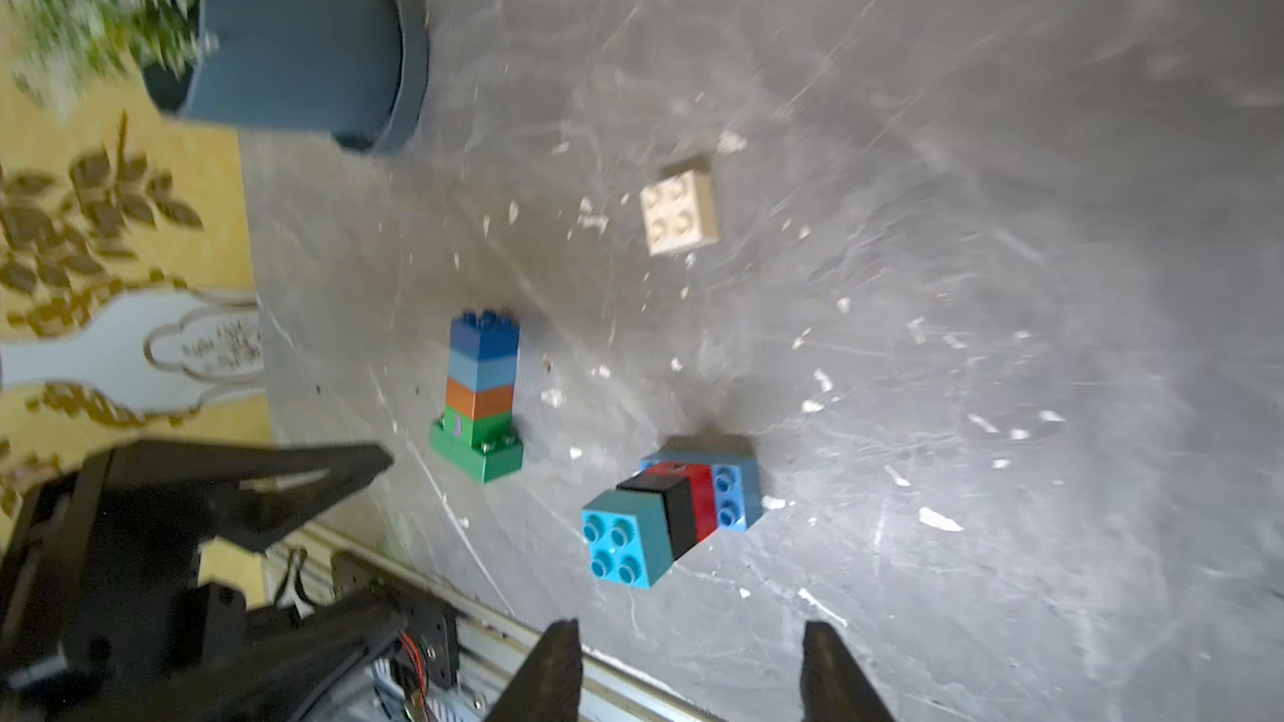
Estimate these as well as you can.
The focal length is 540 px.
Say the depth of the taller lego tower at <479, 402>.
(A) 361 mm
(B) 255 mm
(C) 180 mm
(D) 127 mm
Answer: (A)
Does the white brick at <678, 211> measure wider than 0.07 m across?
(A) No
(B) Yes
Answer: (A)
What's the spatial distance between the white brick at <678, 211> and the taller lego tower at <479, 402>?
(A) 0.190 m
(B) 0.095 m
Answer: (A)
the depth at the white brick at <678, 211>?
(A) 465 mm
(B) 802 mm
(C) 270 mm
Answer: (C)
